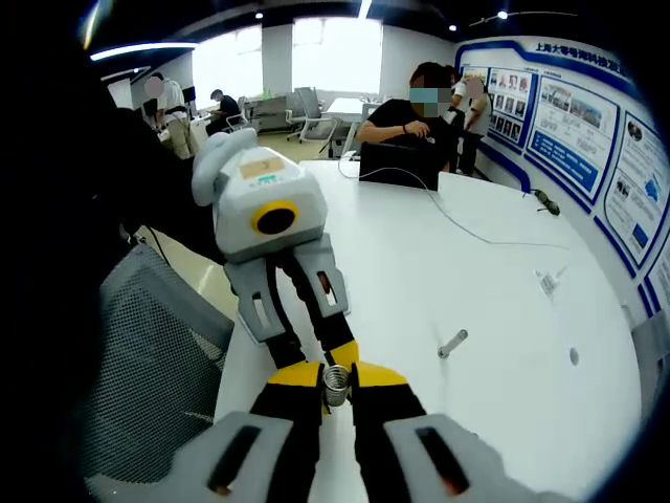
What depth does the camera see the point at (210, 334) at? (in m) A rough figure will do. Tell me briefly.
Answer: The depth of the point at (210, 334) is 0.24 m.
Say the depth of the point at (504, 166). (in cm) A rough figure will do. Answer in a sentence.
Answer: The range from the camera to the point at (504, 166) is 223 cm.
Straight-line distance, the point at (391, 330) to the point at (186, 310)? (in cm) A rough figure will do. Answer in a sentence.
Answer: In the real scene, the point at (391, 330) and the point at (186, 310) are separated by 26 cm, point to point.
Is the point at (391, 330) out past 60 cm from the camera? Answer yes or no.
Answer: No.
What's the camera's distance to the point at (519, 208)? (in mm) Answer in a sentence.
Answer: The camera is separated from the point at (519, 208) by 561 mm.
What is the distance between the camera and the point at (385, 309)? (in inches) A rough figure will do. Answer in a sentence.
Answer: The point at (385, 309) appears at a camera distance of 12 in.
